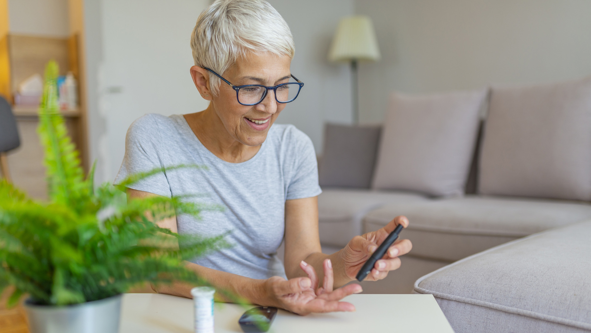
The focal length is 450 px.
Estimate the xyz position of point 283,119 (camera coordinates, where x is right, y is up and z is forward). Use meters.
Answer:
(-0.10, 0.39, 3.73)

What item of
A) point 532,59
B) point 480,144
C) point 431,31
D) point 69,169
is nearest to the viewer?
point 69,169

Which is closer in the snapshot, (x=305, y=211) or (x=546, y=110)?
(x=305, y=211)

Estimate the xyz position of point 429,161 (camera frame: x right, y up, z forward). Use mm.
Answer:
(699, 27, 2332)

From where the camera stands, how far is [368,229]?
1971 millimetres

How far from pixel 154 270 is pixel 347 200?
1.83 meters

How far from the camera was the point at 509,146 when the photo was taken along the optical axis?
2.08 meters

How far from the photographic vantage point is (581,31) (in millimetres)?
2611

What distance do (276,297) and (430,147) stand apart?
185 centimetres

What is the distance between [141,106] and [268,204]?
2567 mm

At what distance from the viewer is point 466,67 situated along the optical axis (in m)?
3.17

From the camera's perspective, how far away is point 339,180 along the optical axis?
8.85ft

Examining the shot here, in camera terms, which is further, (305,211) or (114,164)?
(114,164)

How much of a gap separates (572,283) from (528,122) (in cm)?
142

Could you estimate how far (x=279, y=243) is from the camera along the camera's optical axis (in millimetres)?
1119

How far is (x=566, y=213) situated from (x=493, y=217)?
0.26 metres

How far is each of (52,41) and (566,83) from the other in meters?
3.65

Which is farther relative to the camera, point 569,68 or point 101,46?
point 101,46

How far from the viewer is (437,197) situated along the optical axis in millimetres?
2408

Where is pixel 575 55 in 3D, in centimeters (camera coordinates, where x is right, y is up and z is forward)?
(166, 66, 265)

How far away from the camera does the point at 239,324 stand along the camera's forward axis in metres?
0.60

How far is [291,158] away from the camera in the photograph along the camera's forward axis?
1.12m

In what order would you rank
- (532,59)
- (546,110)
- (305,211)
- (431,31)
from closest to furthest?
(305,211) < (546,110) < (532,59) < (431,31)
